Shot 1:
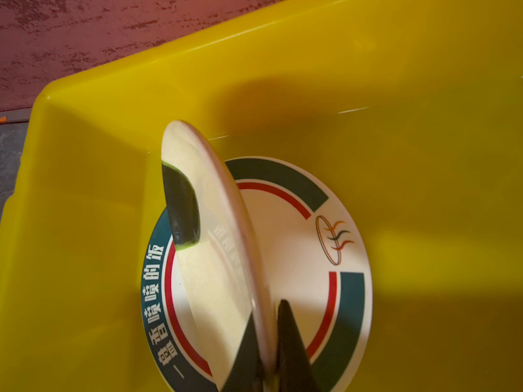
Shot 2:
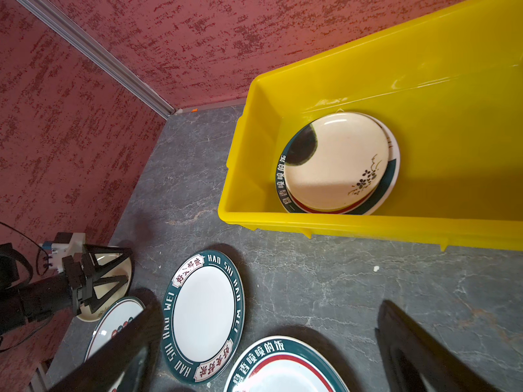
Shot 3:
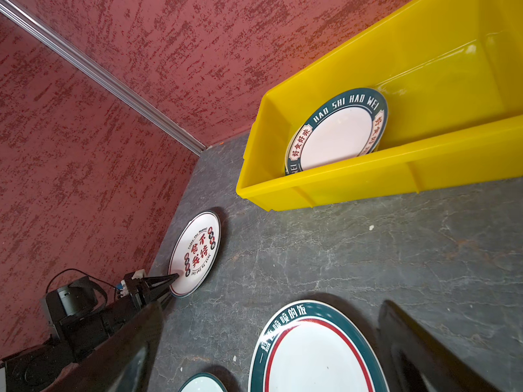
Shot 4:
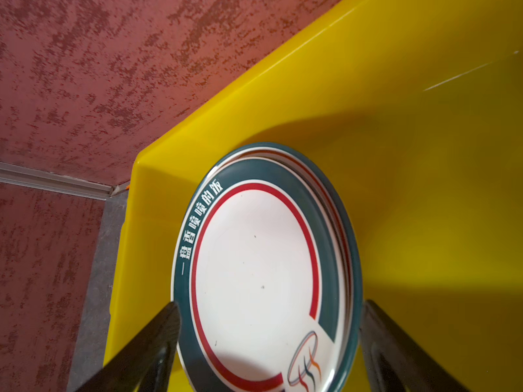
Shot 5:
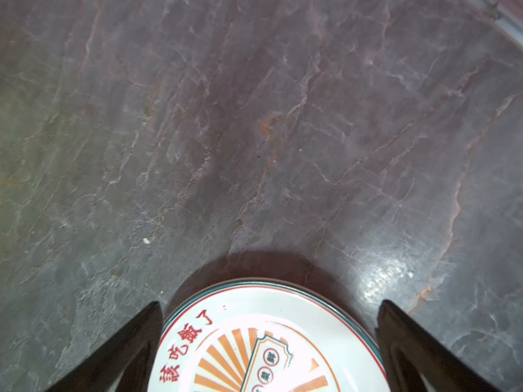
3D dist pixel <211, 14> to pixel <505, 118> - 0.22 metres
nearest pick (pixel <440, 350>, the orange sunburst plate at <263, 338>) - pixel <440, 350>
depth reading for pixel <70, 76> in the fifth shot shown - 0.20 metres
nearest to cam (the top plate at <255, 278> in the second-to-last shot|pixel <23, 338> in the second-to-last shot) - the top plate at <255, 278> in the second-to-last shot
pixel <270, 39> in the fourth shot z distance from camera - 0.19 metres
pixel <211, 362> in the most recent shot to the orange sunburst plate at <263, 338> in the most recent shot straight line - 0.04 metres
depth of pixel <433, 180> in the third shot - 0.25 metres
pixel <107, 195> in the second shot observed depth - 0.66 metres
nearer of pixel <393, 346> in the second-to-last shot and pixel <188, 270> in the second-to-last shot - pixel <393, 346> in the second-to-last shot
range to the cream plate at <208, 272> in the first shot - 0.16 metres
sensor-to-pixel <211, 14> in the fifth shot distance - 0.17 metres
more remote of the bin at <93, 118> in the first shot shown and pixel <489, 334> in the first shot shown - the bin at <93, 118> in the first shot shown
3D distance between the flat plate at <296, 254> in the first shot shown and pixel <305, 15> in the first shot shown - 0.14 metres
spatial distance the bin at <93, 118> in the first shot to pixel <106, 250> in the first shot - 0.10 metres
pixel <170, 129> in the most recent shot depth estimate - 0.18 metres
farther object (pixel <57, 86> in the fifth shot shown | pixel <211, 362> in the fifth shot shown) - pixel <57, 86> in the fifth shot shown
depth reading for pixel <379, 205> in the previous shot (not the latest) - 0.17 metres
